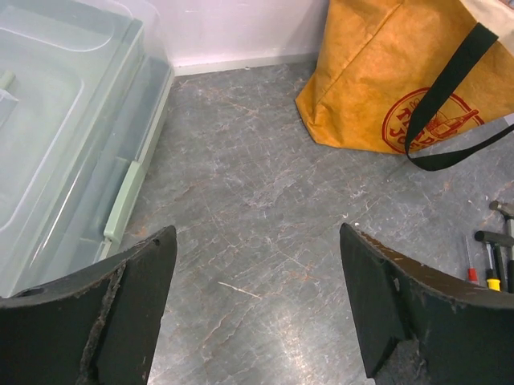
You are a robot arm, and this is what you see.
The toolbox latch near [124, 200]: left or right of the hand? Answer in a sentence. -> To center on the toolbox latch near [124, 200], the arm must translate left.
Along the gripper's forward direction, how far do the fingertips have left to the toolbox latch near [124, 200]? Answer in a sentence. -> For the fingertips to be even with the toolbox latch near [124, 200], the arm must advance 13.0 centimetres.
